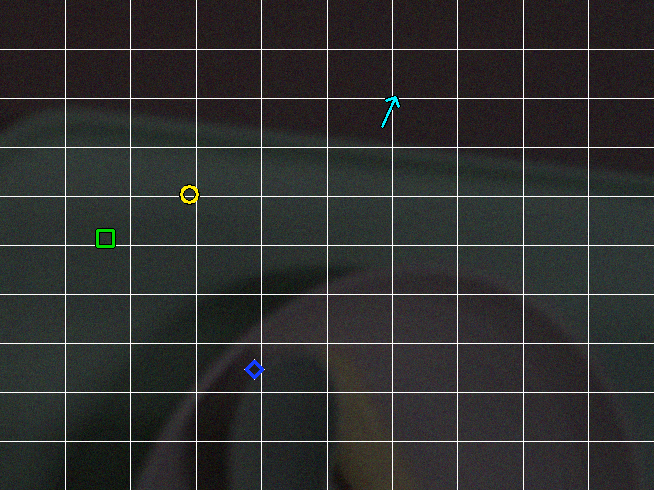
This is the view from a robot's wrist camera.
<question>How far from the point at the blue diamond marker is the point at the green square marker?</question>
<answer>0.056 metres.</answer>
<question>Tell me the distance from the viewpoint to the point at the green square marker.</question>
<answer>0.262 metres.</answer>
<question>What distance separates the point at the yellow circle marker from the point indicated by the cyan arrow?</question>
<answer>0.084 metres.</answer>
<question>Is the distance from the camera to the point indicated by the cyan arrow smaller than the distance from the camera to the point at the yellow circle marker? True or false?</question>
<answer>False.</answer>
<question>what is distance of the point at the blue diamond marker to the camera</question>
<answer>0.273 metres.</answer>
